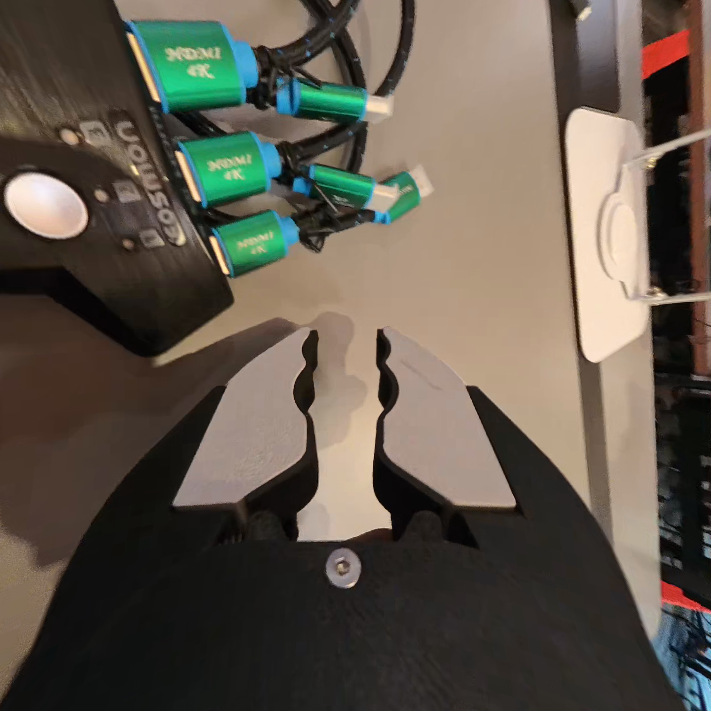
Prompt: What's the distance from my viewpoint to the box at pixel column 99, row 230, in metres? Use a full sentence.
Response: The range from the camera to the box at pixel column 99, row 230 is 0.08 m.

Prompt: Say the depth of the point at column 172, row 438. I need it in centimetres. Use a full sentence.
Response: The point at column 172, row 438 has a depth from the camera of 8 cm.

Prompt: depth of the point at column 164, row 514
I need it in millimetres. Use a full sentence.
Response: The point at column 164, row 514 lies at roughly 61 mm from the camera.

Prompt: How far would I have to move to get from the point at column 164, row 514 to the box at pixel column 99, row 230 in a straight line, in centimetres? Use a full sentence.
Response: The 3D distance between the point at column 164, row 514 and the box at pixel column 99, row 230 comes to 7 cm.

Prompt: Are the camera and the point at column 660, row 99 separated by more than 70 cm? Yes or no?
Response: yes

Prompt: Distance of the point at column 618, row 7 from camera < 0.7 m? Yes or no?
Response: yes

